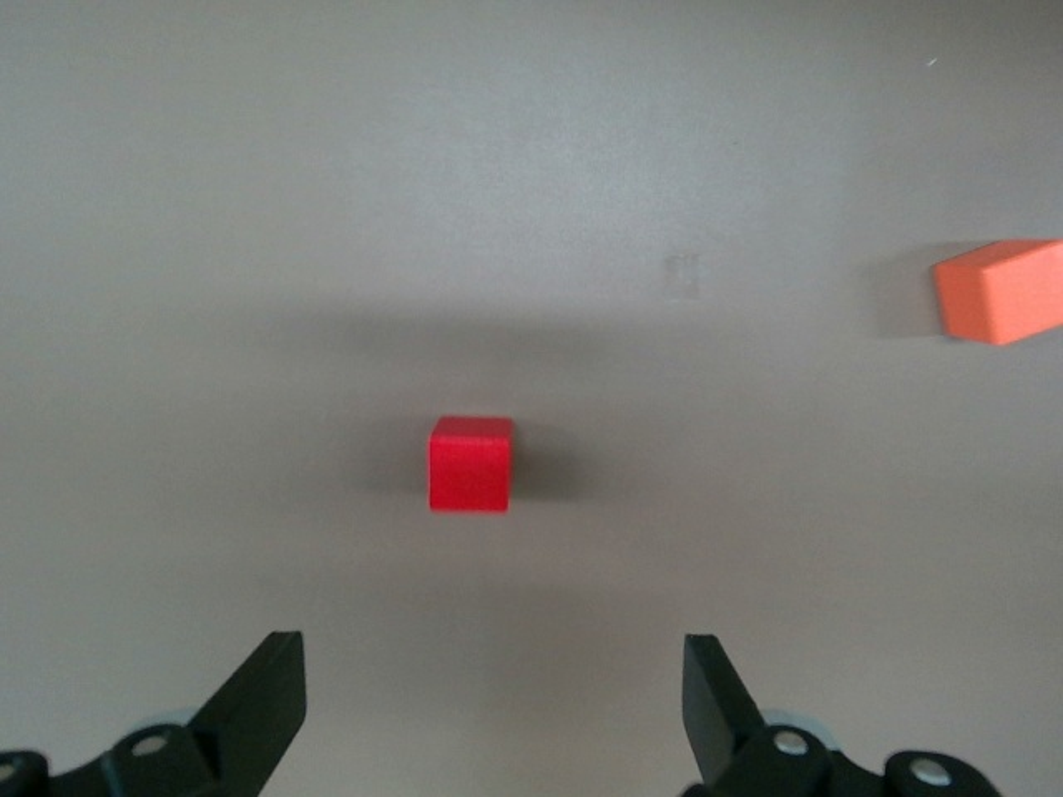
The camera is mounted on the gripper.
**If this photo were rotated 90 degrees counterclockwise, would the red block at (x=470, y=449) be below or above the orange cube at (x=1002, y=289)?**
below

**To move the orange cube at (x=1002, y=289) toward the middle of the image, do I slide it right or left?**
left

